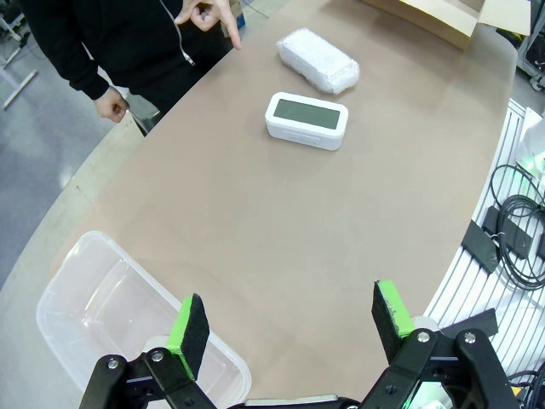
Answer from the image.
(1) Range to the clock at (306, 121)?
Solution: 49.5 centimeters
(2) How far from the camera would you say pixel (14, 205) is?
Solution: 159.9 centimeters
(3) Which is nearer to us in this shot, pixel (273, 192) or pixel (312, 324)?
Solution: pixel (312, 324)
(4) What depth does the camera see pixel (276, 372) at?
Solution: 42.0 centimeters
(5) What is the distance between the camera and pixel (266, 60)?
Solution: 60.6 centimeters
